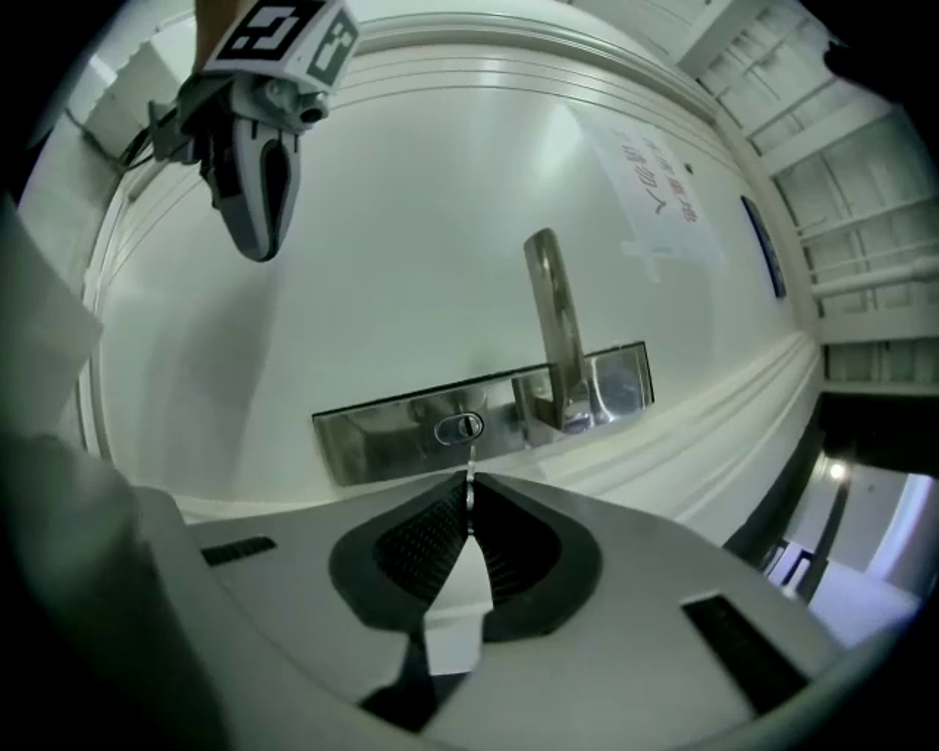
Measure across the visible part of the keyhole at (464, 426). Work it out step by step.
Physical size ≈ 4.0 cm
Edges: (436, 435), (481, 421)
Size in pixels = √((481 − 436)² + (435 − 421)²) = 47 px
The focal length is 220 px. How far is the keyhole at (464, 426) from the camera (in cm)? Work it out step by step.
Distance = focal length × physical size / size in pixels = 220 × 4.0 / 47 = 18.7 cm
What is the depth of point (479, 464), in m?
0.18
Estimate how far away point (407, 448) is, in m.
0.18
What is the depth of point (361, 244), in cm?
18.7
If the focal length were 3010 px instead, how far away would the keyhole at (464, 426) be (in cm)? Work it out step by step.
Distance = focal length × physical size / size in pixels = 3010 × 4.0 / 47 = 256.2 cm
